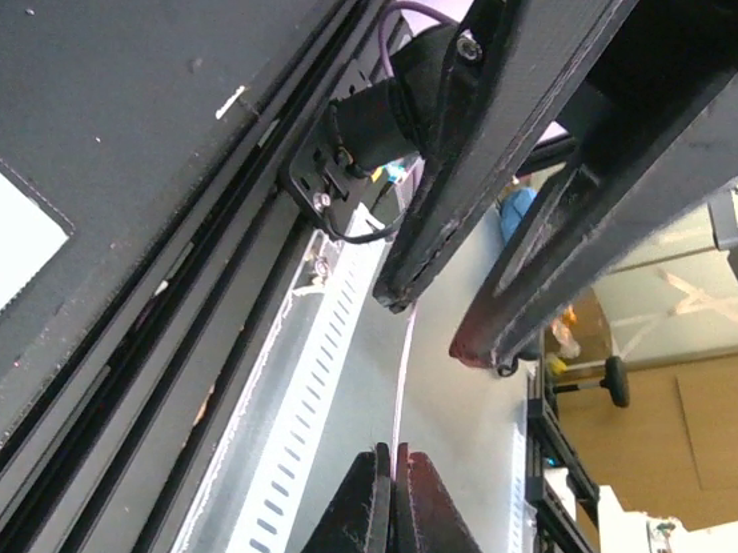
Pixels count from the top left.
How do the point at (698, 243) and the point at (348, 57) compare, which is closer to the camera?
point at (348, 57)
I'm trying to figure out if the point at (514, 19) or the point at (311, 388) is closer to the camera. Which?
point at (514, 19)
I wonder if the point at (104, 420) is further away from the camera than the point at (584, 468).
no
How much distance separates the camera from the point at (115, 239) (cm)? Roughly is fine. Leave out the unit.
25
